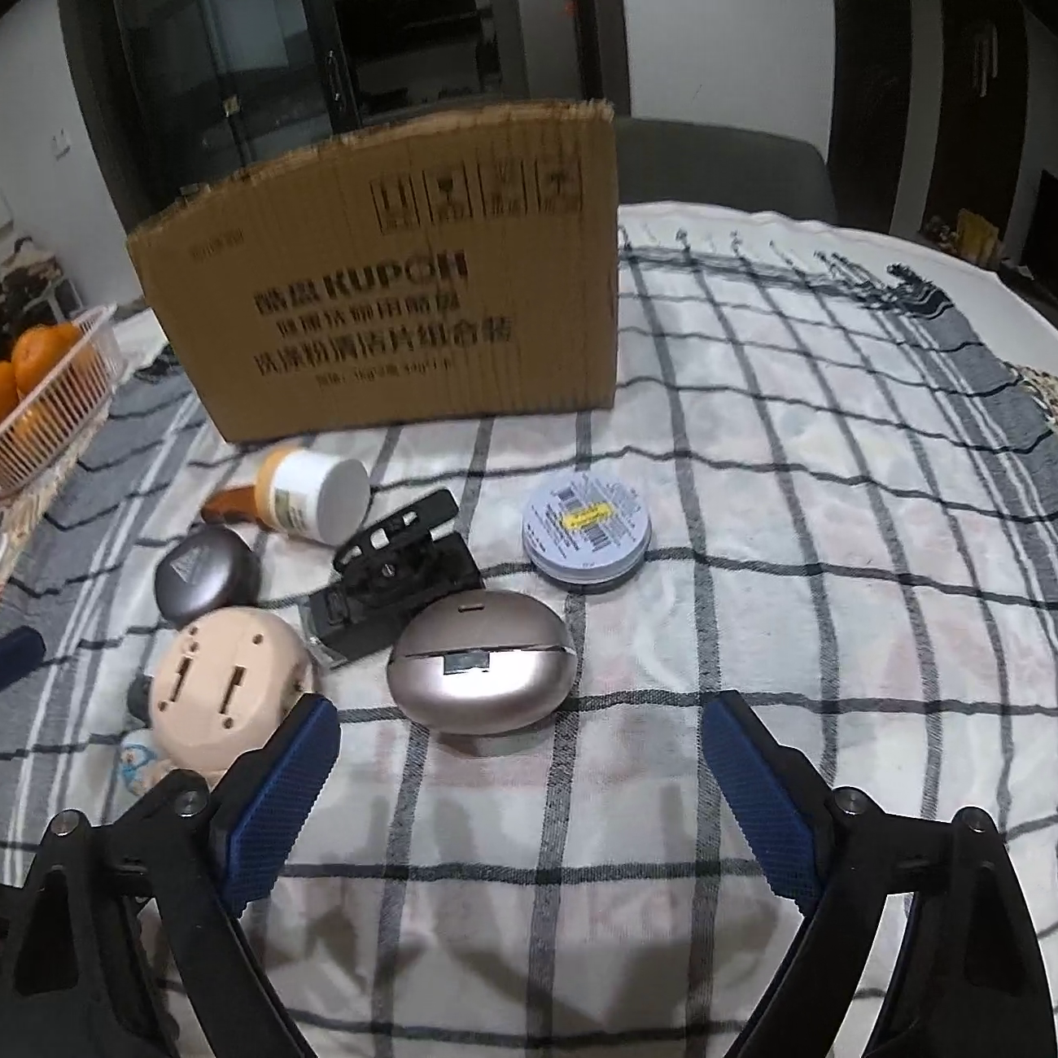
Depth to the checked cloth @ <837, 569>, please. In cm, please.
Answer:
18.3cm
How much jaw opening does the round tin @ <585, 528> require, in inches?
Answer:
1.9in
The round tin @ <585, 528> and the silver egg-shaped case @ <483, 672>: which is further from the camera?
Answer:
the round tin
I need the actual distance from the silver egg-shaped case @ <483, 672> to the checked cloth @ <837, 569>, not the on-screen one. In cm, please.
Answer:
15.3cm
